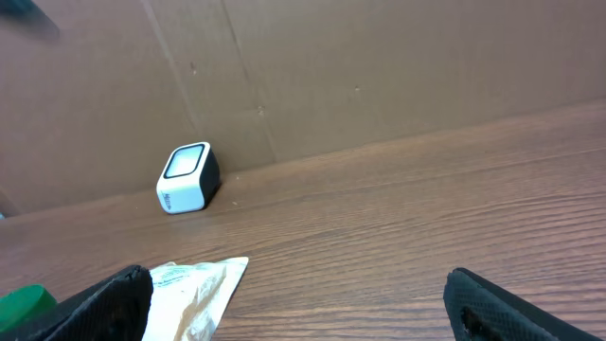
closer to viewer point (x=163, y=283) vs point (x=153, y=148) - Point (x=163, y=283)
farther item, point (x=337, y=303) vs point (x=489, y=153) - Point (x=489, y=153)
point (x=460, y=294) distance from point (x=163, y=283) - 14 inches
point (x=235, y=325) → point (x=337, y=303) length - 4 inches
